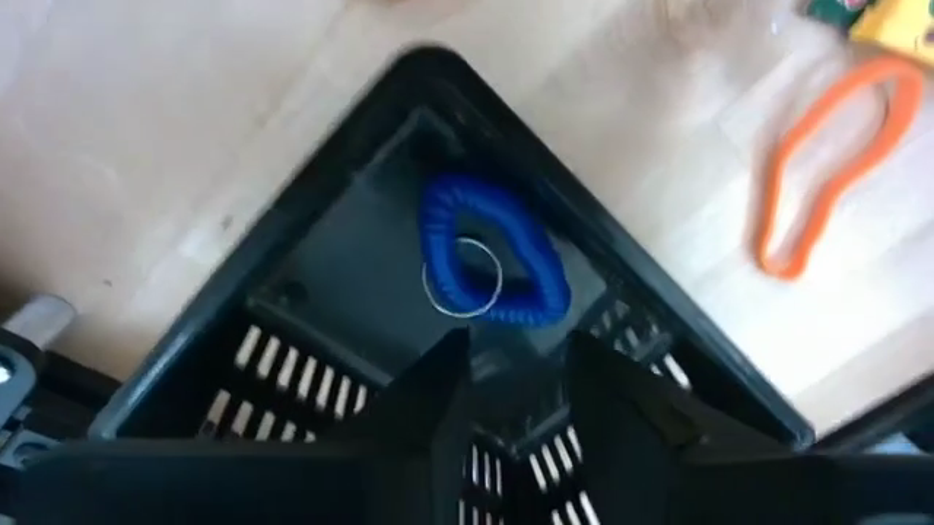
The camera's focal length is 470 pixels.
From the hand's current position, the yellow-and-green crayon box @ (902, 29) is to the right.
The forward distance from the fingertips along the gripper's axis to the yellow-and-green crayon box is 3.6 centimetres.
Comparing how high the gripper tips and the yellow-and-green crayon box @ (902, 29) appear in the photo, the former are lower.
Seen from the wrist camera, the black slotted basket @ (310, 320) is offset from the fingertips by 6.2 centimetres left.
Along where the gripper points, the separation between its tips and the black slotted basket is 4.0 centimetres.
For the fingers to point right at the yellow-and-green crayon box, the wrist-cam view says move up.
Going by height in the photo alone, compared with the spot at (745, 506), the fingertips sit higher.
